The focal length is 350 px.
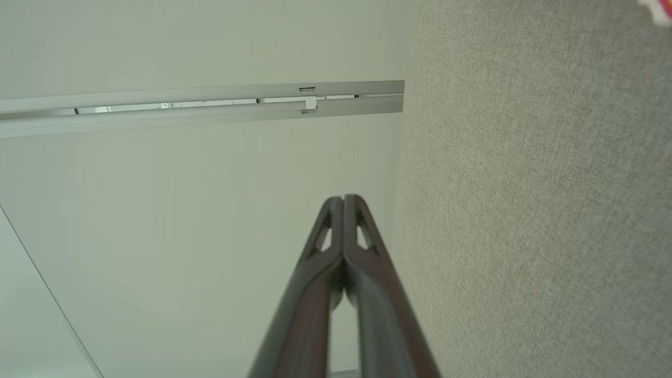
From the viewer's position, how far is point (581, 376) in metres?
0.18

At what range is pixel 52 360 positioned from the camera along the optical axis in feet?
3.35

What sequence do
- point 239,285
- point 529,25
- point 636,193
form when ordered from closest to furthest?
1. point 636,193
2. point 529,25
3. point 239,285

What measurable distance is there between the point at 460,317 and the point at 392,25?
1.949 ft

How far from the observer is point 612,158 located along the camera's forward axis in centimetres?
15.3

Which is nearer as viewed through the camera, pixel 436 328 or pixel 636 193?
pixel 636 193

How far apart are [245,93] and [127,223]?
0.45 m

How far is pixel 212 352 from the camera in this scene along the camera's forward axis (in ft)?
3.60

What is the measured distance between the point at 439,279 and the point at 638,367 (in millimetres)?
205

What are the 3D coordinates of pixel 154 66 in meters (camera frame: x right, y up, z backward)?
(-0.375, 0.253, -0.689)

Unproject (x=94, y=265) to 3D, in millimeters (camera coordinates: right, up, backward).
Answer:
(-640, -204, -896)

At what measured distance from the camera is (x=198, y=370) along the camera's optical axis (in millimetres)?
1130

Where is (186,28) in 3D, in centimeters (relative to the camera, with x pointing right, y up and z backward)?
(-29.7, 31.7, -66.2)

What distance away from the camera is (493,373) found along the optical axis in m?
0.26

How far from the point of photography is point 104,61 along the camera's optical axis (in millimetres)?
675

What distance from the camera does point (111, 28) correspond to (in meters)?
0.65

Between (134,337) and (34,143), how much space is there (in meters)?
0.63

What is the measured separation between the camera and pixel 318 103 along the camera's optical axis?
75.8 cm

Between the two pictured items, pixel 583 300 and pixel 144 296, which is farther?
pixel 144 296

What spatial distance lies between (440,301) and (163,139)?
67.2 centimetres

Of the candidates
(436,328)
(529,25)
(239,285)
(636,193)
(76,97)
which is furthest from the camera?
(239,285)

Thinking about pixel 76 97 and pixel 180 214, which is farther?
pixel 180 214

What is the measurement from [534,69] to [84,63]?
2.653ft
